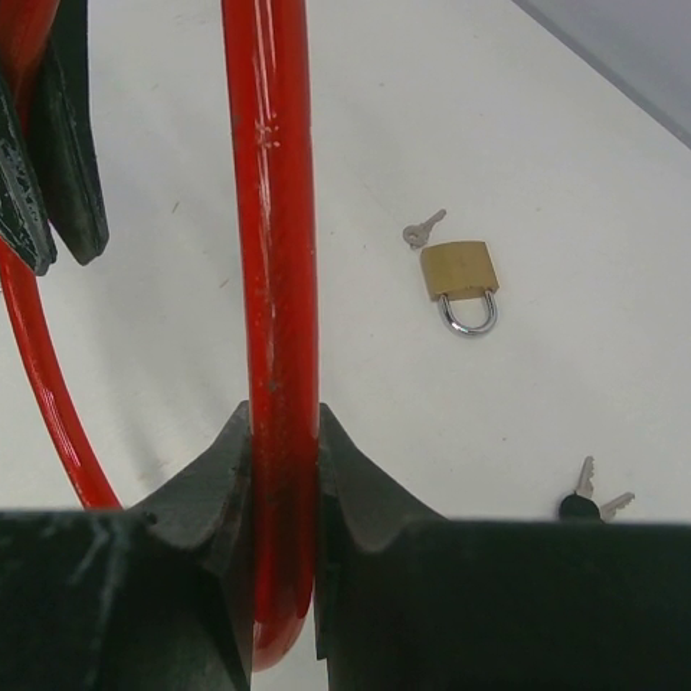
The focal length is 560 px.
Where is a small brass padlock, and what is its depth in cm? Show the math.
Location: (457, 267)
Edge pixels: (451, 242), (474, 334)
Size in pixels = sqrt((474 - 451)^2 + (334 - 242)^2) = 95 px
True size ≈ 7.0 cm
Depth = focal length * true size / size in pixels = 560 * 7.0 / 95 = 41.3 cm
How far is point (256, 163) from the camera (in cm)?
8.3
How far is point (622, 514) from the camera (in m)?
0.345
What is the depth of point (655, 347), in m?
0.392
